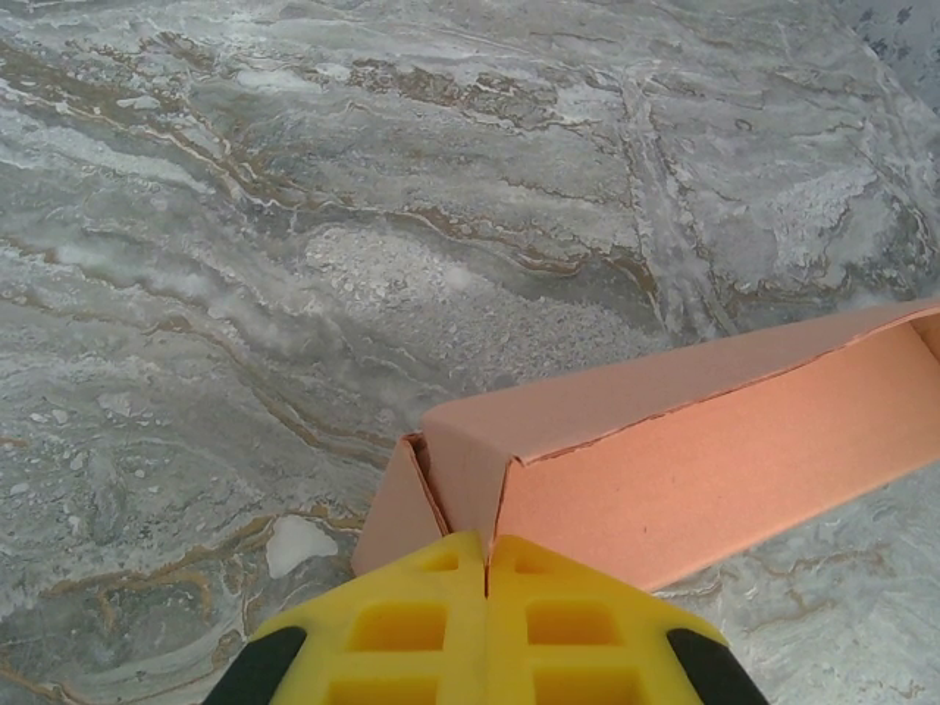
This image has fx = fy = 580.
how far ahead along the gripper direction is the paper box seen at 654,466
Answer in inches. 1.3
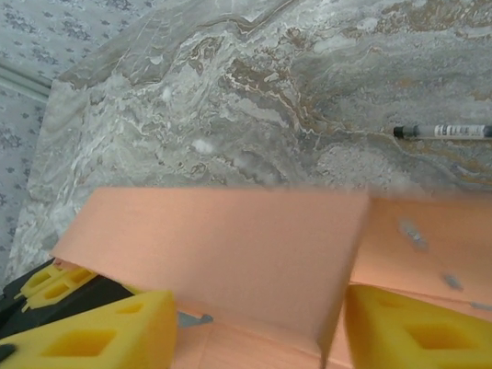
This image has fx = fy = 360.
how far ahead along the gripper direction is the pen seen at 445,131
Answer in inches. 5.5
